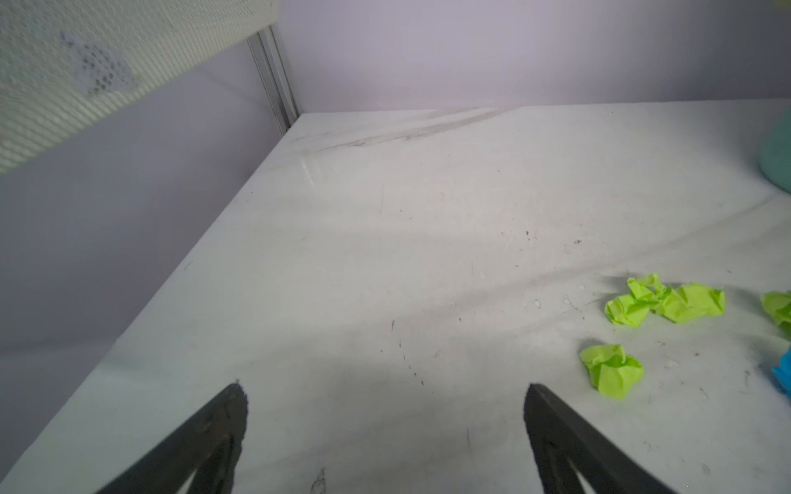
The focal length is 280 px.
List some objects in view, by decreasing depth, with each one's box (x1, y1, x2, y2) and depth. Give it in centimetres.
1. crumpled green paper: [605, 273, 726, 327], 16.1 cm
2. crumpled green paper: [579, 345, 644, 399], 13.9 cm

